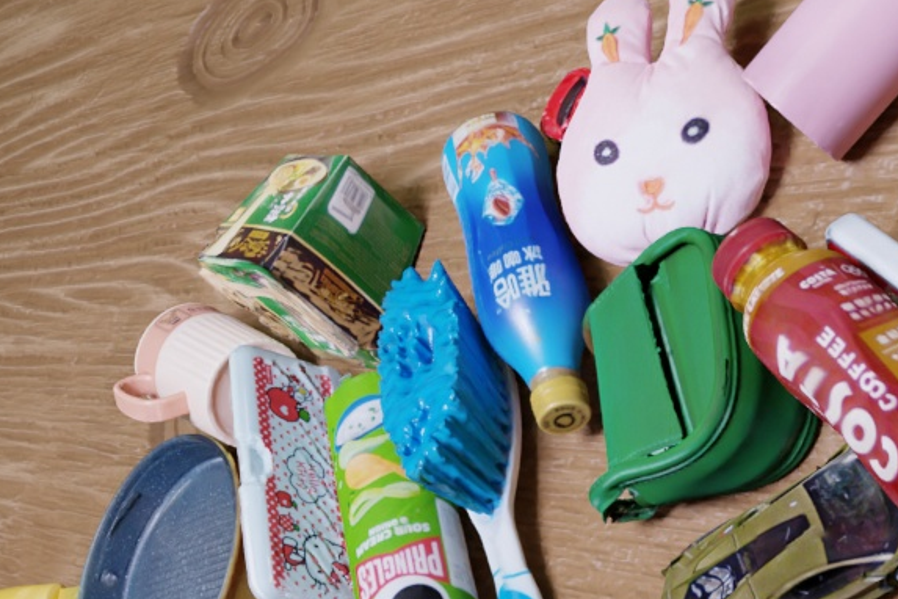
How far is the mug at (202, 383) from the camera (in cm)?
100.7
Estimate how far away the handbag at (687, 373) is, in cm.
71.3
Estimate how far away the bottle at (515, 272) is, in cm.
82.1
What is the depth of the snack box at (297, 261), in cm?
95.6
